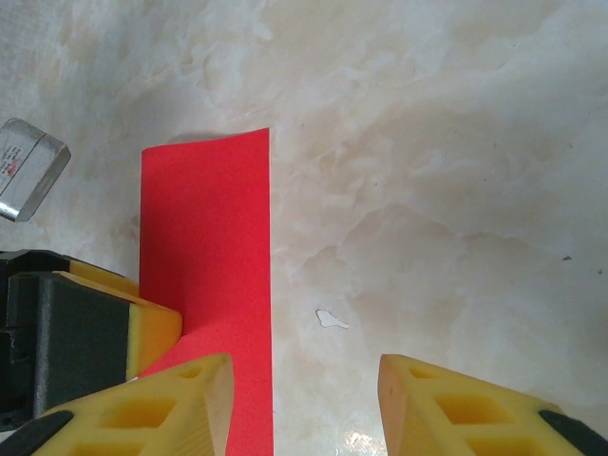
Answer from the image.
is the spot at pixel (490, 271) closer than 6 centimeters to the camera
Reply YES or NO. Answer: NO
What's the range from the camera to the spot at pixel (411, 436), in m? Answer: Roughly 0.069 meters.
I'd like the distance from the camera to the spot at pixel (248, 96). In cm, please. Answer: The depth is 19.8 centimeters.
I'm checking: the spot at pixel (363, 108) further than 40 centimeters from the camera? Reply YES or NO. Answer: NO
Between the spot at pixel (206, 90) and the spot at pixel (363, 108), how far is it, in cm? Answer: Looks like 11.3 centimeters.
